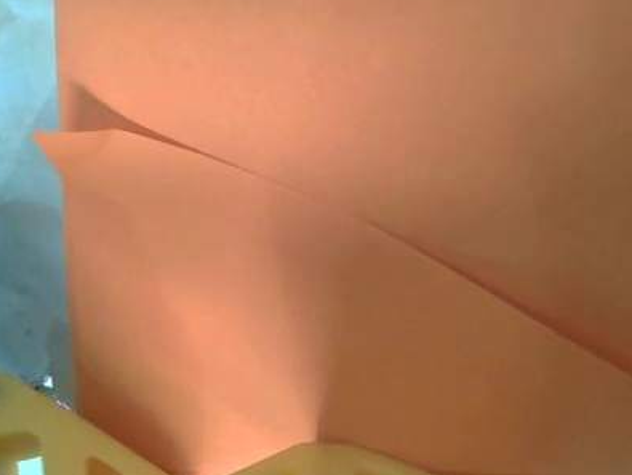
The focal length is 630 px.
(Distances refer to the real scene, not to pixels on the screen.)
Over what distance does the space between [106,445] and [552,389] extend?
74mm

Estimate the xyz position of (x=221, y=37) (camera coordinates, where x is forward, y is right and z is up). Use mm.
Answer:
(66, -10, 21)

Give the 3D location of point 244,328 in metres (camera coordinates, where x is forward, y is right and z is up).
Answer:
(0.086, -0.010, -0.012)

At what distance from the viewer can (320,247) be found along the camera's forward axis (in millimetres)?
73

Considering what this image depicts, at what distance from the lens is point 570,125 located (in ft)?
0.17

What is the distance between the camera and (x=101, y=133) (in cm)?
8.4

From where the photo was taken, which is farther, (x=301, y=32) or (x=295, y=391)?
(x=295, y=391)

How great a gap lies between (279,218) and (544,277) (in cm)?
3.1

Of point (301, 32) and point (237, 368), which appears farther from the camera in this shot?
point (237, 368)

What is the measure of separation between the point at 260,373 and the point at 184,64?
4.3 cm

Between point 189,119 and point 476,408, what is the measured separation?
47 millimetres

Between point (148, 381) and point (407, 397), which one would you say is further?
point (148, 381)

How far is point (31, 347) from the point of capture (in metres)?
0.12

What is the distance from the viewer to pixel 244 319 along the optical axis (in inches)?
3.35

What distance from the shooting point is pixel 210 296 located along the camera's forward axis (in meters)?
0.09

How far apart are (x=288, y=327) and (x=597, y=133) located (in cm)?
4.5

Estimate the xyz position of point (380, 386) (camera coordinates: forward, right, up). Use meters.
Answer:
(0.078, 0.008, -0.018)

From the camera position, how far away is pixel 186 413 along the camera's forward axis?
0.10 metres

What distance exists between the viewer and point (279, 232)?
0.247 feet

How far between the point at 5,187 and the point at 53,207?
0.01m

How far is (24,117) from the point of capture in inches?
3.63
